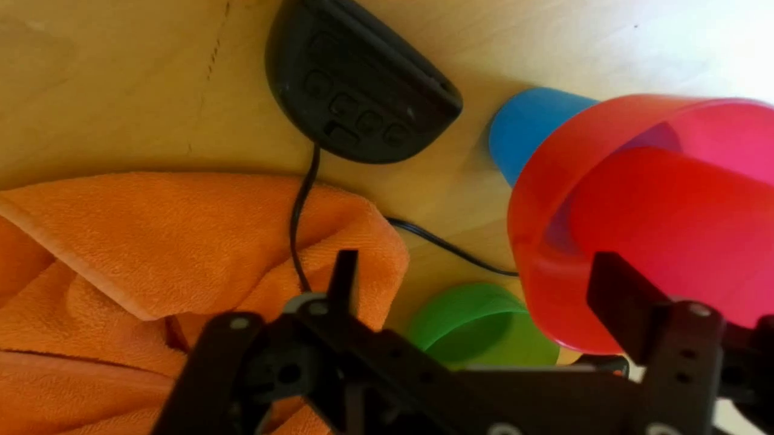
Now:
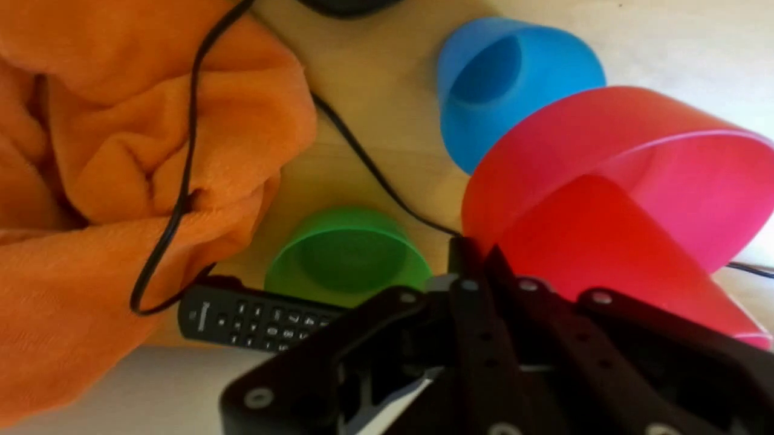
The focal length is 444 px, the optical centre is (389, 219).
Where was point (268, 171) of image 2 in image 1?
[385, 309]
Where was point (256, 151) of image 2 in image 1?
[370, 299]
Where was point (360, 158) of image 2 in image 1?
[444, 248]
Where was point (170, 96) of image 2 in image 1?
[281, 284]
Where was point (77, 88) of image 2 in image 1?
[204, 310]
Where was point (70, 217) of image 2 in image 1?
hidden
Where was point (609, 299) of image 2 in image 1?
on the gripper
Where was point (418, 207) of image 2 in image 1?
[508, 263]
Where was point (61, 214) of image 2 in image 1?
hidden
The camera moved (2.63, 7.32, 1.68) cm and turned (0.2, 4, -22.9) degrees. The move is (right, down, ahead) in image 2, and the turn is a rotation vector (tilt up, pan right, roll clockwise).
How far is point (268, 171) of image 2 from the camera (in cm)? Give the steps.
In image 1: (385, 309)
Lens distortion: small
Corrected for the turn = (385, 309) rotated by (-0.2, -4, 22.9) degrees = (319, 296)
Shift in y = 296 - 171 = 125 px
Pixels from centre = 296 - 219 = 77 px
Depth = (focal length * move down - pixels from centre * move ahead) / shift = (444 * 7.32 - 77 * 1.68) / 125 = (3250.08 - 129.36) / 125 = 3120.72 / 125 = 25.0 cm
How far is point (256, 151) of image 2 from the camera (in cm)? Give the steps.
In image 1: (370, 299)
Lens distortion: small
Corrected for the turn = (370, 299) rotated by (-0.2, -4, 22.9) degrees = (309, 281)
Shift in y = 281 - 151 = 130 px
Pixels from centre = 281 - 219 = 62 px
Depth = (focal length * move down - pixels from centre * move ahead) / shift = (444 * 7.32 - 62 * 1.68) / 130 = (3250.08 - 104.16) / 130 = 3145.92 / 130 = 24.2 cm
